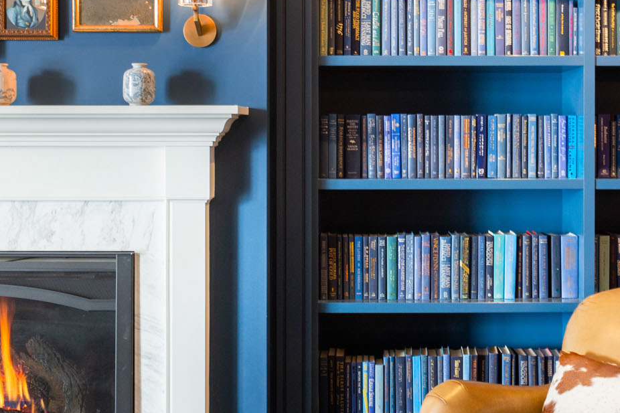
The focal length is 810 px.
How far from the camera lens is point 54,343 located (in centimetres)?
276

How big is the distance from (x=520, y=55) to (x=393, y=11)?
47 centimetres

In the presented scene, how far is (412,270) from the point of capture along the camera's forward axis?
2838 mm

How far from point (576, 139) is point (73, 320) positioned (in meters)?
1.83

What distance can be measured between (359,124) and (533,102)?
74 cm

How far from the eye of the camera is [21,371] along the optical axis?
9.11ft

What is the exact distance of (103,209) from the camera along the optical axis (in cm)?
267

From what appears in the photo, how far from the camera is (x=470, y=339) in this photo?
313 centimetres

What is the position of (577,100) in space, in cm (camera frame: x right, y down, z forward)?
(94, -38, 281)

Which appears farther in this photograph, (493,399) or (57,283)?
(57,283)

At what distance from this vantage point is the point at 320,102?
3005mm

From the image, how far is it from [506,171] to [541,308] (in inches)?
19.5

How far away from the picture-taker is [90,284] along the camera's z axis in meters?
2.70

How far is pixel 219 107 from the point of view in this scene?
2504mm

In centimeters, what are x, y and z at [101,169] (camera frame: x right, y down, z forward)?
(-68, -12, 265)

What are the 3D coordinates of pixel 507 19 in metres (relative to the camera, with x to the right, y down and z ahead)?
(0.69, -0.66, 2.80)

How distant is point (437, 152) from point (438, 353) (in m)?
0.72

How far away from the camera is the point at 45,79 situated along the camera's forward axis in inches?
107

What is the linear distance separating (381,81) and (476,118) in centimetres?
45

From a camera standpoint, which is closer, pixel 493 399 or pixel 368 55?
pixel 493 399
